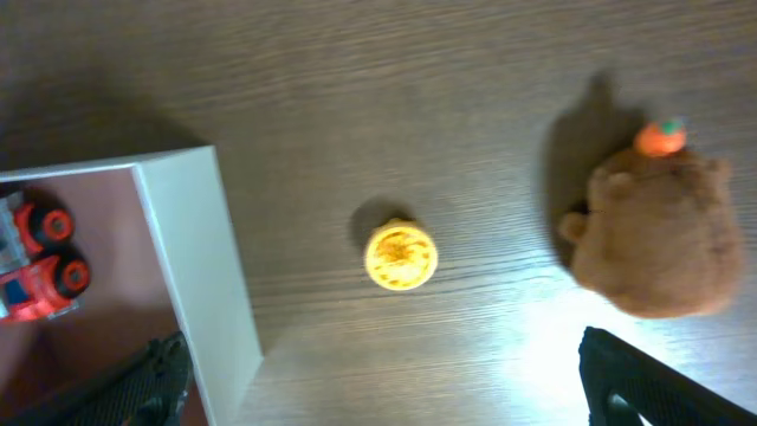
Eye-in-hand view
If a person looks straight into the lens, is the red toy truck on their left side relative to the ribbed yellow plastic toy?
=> No
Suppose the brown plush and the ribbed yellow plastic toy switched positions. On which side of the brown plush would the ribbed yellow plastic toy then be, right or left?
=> Right
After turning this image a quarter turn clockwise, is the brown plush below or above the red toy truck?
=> Below
